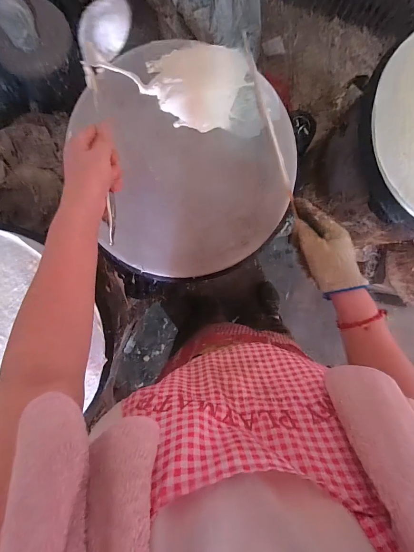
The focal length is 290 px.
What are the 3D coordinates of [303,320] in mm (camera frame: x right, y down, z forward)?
(452, 205, 1352)

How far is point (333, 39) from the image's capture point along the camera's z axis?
1.401 metres

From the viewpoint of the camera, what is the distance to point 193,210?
497 mm

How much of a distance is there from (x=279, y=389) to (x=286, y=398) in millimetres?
15

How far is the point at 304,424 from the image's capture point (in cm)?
25.3

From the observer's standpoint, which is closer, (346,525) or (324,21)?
(346,525)

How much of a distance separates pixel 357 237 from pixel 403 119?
334 millimetres

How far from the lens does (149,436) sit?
0.643 feet

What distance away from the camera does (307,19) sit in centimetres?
135.4

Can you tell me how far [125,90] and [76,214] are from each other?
265 mm

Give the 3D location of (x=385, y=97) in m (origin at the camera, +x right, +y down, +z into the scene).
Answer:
(0.302, -0.302, 0.491)

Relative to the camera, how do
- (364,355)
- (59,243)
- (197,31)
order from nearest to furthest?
(59,243) → (364,355) → (197,31)

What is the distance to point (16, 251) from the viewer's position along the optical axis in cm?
47.3

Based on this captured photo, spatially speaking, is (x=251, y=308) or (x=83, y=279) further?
(x=251, y=308)

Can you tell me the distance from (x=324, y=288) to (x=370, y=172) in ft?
0.914

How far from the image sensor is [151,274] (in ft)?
1.623

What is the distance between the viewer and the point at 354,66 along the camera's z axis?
1422mm

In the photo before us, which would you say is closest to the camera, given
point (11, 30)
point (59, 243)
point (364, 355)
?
point (59, 243)

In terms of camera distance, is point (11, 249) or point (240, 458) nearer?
point (240, 458)

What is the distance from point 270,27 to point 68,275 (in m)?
1.682

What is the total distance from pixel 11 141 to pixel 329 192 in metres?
1.136

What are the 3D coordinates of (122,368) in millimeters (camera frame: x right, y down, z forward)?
(-386, 419, 1317)

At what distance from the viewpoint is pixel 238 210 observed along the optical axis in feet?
1.611
